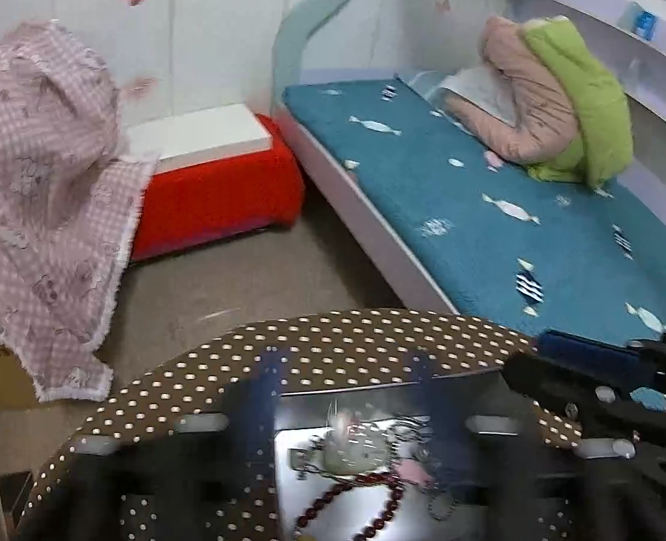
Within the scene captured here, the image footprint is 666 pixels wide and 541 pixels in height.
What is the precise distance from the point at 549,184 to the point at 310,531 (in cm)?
123.6

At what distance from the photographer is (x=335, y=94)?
125.3cm

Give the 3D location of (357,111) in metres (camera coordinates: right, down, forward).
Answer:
(0.083, -0.549, 1.183)

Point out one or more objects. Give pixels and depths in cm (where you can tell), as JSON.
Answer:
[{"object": "dotted worktop", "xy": [201, 385], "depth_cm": 23.6}, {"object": "bed", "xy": [555, 236], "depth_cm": 86.9}, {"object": "red box", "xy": [220, 193], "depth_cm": 108.5}, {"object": "red bead string", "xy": [351, 520]}, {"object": "tray", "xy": [394, 540], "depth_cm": 17.7}]

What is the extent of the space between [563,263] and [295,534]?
886 millimetres

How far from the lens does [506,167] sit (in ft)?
3.546

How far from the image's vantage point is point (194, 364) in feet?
0.803

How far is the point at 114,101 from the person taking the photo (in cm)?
78.0

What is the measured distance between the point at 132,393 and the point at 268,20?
1262 mm

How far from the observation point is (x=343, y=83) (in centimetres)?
133.4

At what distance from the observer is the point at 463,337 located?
0.289 m

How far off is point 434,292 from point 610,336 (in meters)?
0.442

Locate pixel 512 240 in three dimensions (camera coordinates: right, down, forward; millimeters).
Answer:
(442, -74, 830)

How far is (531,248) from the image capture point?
2.692ft

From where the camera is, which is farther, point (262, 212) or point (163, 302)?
point (262, 212)

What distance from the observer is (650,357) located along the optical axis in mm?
110

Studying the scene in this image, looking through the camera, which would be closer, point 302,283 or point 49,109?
point 49,109
